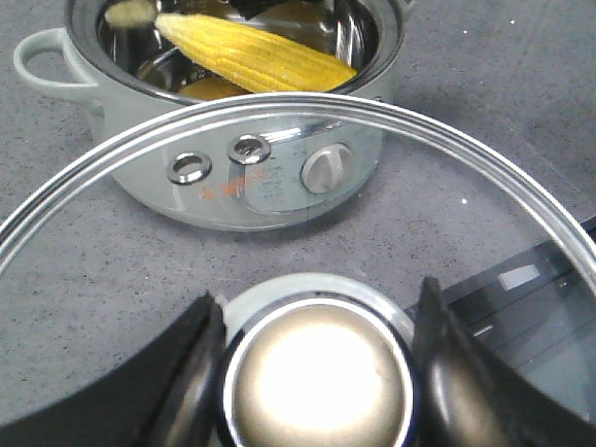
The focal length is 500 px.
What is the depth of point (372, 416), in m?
0.102
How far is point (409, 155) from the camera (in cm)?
48.6
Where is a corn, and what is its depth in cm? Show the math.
Location: (259, 61)
Endpoints: (243, 87), (261, 30)
Size in pixels = √((261 - 243)² + (87 - 30)²) = 60 px
Actual size ≈ 4.9 cm
Distance = focal length · actual size / size in pixels = 500 · 4.9 / 60 = 40.8 cm
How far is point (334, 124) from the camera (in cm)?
31.4
